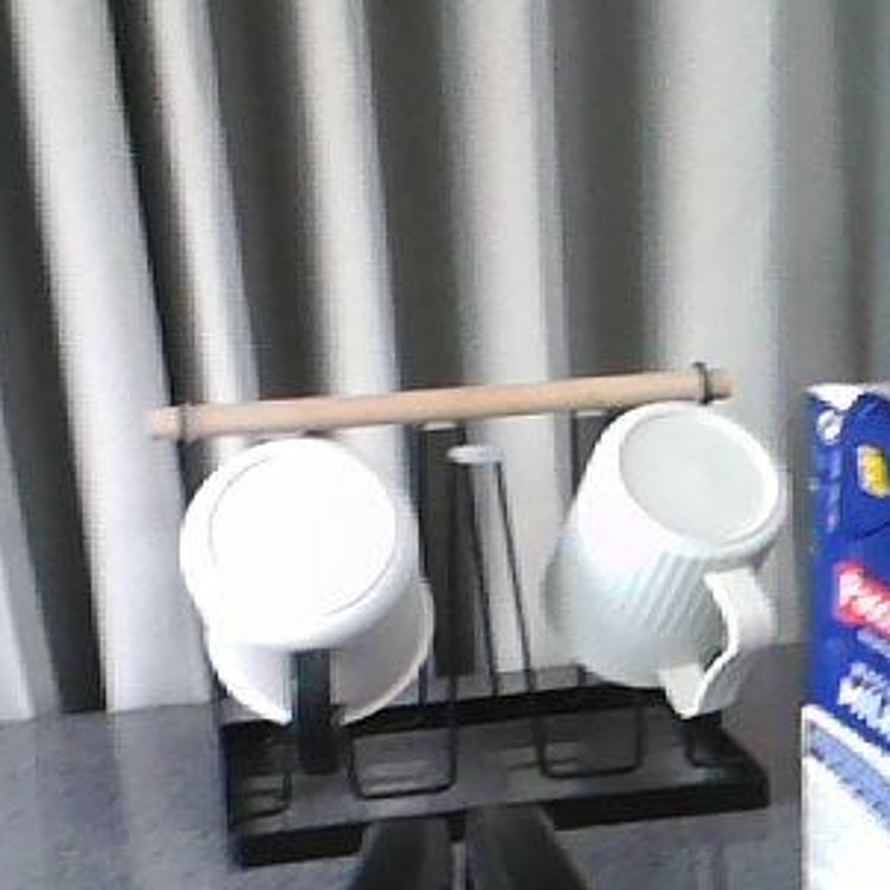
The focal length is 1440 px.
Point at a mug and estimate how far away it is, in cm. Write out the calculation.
Location: (655, 599)
Opposite edges: (627, 684), (730, 421)
Size in pixels = √((730 − 627)² + (684 − 421)²) = 282 px
Real size ≈ 11.5 cm
Depth = focal length × real size ÷ size in pixels = 1440 × 11.5 ÷ 282 = 58.7 cm
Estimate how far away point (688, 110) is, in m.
0.71
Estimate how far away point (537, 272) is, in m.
0.70
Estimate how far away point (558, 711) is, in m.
0.69
